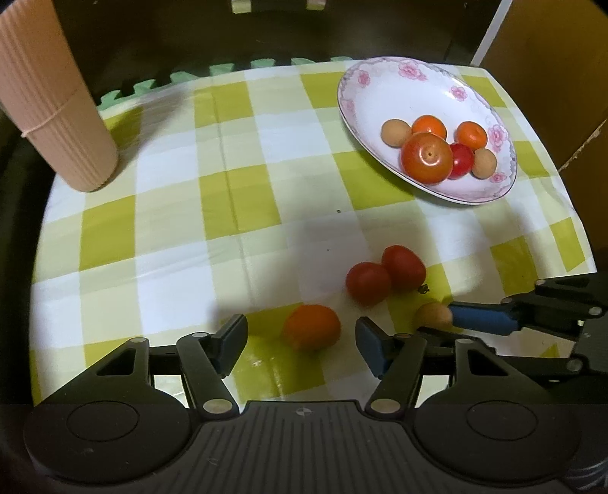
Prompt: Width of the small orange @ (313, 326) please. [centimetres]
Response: About 3.3 centimetres.

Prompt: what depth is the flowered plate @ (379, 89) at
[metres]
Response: About 0.241 metres.

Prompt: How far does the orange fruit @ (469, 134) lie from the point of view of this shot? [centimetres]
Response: About 21.3 centimetres.

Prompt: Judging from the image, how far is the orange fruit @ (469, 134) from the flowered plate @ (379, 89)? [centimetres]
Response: About 9.9 centimetres.

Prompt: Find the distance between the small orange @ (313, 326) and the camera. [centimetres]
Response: About 15.4 centimetres.

